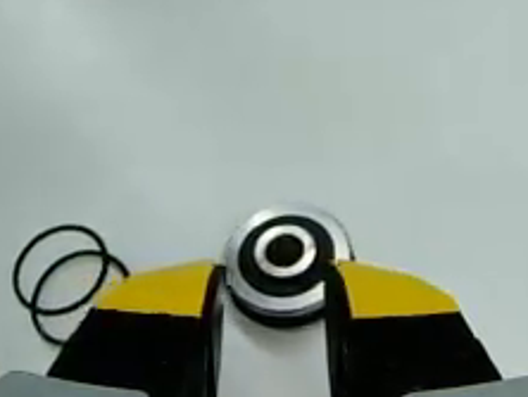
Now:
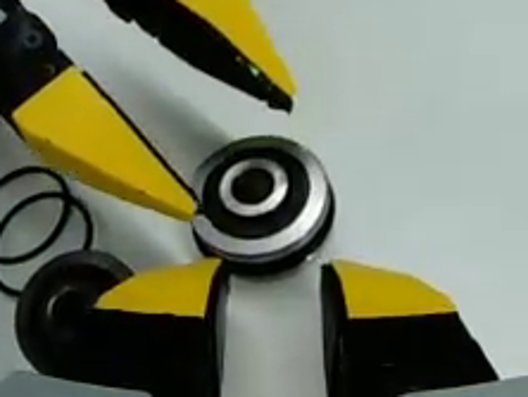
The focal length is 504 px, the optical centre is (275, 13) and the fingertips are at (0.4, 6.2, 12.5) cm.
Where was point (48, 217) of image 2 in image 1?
[88, 274]
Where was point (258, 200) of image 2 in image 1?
[288, 263]
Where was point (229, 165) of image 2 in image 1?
[263, 230]
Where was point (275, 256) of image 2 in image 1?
[303, 312]
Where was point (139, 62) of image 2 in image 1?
[162, 118]
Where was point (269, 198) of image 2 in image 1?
[299, 262]
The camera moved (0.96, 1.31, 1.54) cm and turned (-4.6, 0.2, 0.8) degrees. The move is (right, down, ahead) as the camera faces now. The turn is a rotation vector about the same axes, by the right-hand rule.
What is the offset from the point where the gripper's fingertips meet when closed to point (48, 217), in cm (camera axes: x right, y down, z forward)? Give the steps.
Same point in image 1: (88, 274)
Lens distortion: significant, but it mostly cancels in the depth
With the camera's turn undone = (88, 274) rotated by (4.6, -0.2, -0.8) degrees = (96, 227)
Parallax in x = 96 - 48 = 48 px
Pixels from centre = 96 - 275 = -179 px
Depth = (focal length · move right - pixels from centre · move ahead) / parallax = (504 · 0.96 - (-179) · 1.54) / 48 = (483.84 - (-275.66)) / 48 = 759.5 / 48 = 15.8 cm
Right of the camera ≈ -8.2 cm
Down from the camera ≈ 7.3 cm
From the fingertips = (right, down, depth) - fingertips = (-8.2, 7.3, 15.8) - (0.4, 6.2, 12.5) = (-8.6, 1.1, 3.3) cm
Between the fingers? no
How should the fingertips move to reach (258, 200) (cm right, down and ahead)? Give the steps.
Same point in image 1: (288, 263)
Lens distortion: too large to triangulate
Estimated depth ≈ 13.3 cm
Right of the camera ≈ -0.5 cm
Down from the camera ≈ 5.2 cm
From the fingertips = (right, down, depth) - fingertips = (-0.5, 5.2, 13.3) - (0.4, 6.2, 12.5) = (-0.9, -1.0, 0.8) cm
Between the fingers? maybe
